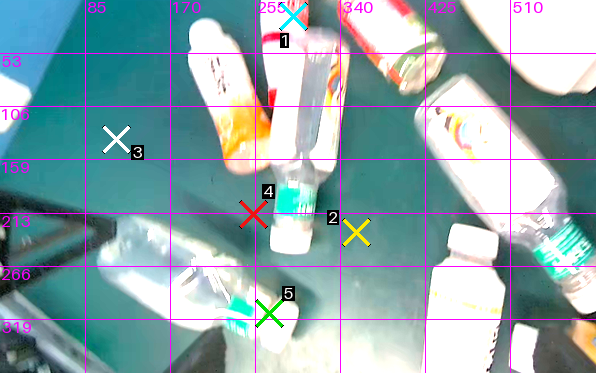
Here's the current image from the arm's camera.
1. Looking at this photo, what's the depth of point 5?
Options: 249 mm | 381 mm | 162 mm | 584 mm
381 mm
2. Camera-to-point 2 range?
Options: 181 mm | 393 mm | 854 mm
393 mm
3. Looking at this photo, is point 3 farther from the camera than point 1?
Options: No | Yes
Yes
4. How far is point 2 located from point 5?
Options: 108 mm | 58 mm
108 mm
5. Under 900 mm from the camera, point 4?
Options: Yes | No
Yes
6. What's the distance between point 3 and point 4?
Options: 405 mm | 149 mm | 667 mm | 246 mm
246 mm
